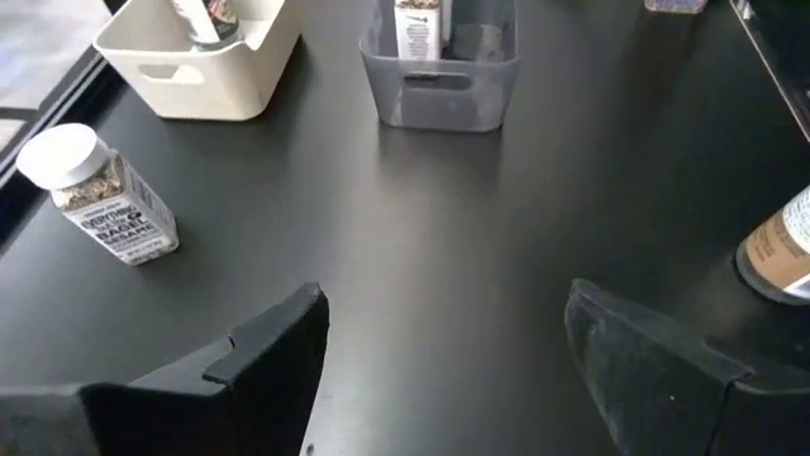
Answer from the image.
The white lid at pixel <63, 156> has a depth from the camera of 25.1 centimeters.
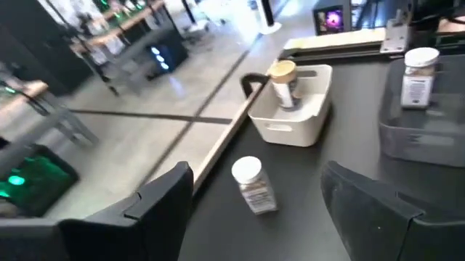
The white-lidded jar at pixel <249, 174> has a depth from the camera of 40.3 centimeters.
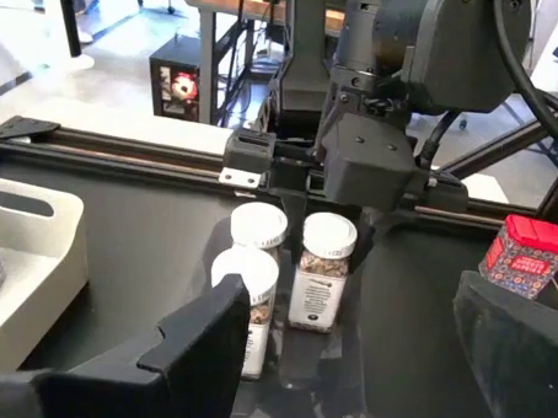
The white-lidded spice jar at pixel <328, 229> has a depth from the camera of 32.3 centimeters.
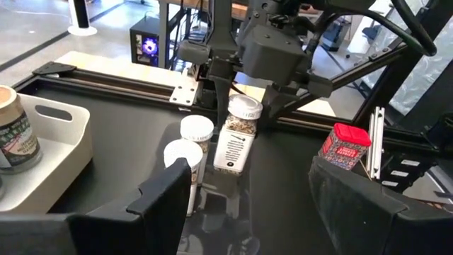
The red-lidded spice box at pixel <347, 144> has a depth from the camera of 42.7 centimeters.
